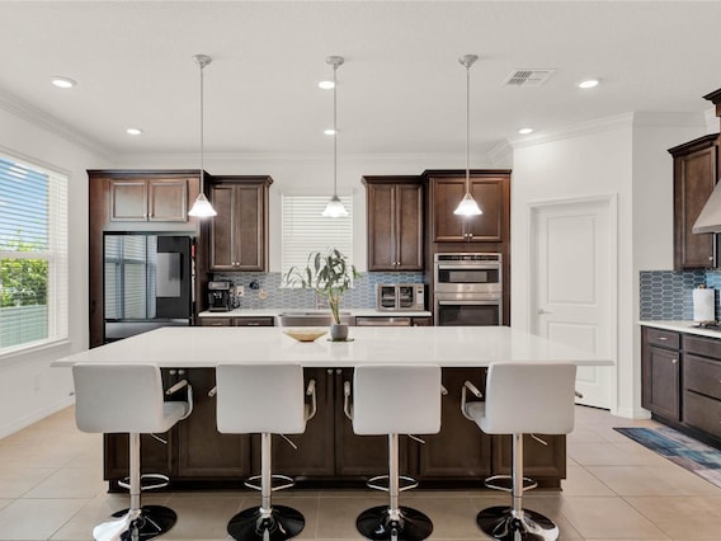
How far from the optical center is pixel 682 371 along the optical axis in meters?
3.95

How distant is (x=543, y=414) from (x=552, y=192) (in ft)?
10.9

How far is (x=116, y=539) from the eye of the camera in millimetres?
2303

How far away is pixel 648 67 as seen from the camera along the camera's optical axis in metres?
3.46

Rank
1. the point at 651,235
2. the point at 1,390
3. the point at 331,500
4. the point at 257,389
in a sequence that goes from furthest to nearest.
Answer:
the point at 651,235, the point at 1,390, the point at 331,500, the point at 257,389

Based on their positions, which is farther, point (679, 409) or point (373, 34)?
point (679, 409)

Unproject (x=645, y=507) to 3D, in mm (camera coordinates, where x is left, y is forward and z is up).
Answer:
(-1614, 2781, -1344)

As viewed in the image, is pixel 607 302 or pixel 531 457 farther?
pixel 607 302

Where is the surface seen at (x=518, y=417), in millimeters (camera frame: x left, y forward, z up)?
(-733, 2259, -683)

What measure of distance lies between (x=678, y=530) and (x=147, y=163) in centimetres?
597

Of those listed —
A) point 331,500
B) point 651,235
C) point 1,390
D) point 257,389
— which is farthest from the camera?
point 651,235

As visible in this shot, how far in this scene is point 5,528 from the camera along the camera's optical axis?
2436 millimetres

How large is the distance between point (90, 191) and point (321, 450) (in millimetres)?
4042

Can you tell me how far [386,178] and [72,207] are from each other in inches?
132

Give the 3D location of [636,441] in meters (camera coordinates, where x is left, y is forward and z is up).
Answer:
(-2.17, 3.86, -1.35)

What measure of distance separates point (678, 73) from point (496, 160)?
239cm

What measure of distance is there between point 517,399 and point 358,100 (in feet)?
9.15

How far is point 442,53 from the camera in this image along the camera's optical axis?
3164mm

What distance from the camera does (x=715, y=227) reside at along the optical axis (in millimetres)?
3549

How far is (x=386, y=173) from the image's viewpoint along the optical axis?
5.93 metres

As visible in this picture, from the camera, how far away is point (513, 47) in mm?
3095

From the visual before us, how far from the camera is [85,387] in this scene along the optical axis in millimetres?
2173

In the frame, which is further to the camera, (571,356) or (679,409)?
(679,409)
